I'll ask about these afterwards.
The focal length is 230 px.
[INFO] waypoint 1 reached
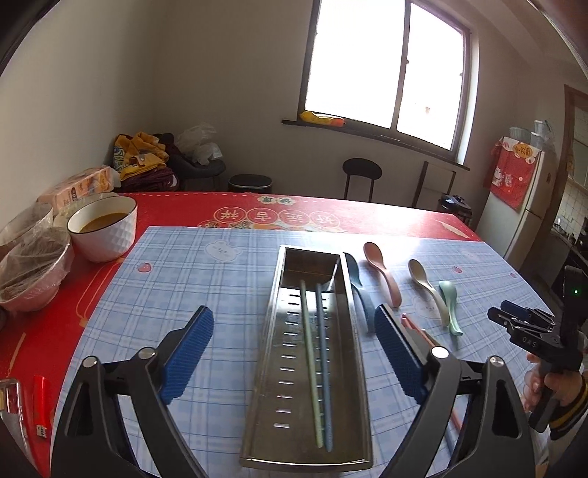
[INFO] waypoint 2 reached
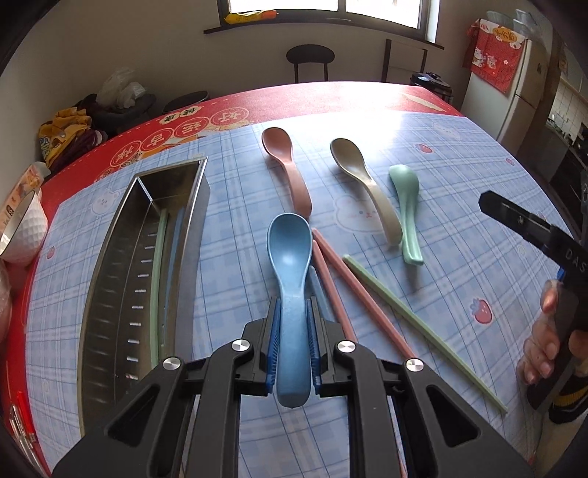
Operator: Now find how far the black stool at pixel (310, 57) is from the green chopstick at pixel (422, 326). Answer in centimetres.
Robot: approximately 123.9 cm
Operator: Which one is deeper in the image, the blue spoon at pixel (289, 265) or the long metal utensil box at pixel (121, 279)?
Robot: the long metal utensil box
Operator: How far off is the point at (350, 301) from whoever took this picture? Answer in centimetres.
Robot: approximately 16.4 cm
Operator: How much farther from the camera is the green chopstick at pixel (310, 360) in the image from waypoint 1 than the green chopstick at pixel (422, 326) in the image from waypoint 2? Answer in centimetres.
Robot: 7.4 cm
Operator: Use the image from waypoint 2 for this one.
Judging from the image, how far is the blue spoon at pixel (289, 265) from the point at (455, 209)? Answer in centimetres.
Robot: approximately 21.4 cm
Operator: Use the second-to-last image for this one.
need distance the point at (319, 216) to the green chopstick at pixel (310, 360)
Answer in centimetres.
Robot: approximately 37.6 cm
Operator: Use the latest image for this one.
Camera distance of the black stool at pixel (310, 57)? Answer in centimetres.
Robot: approximately 86.0 cm
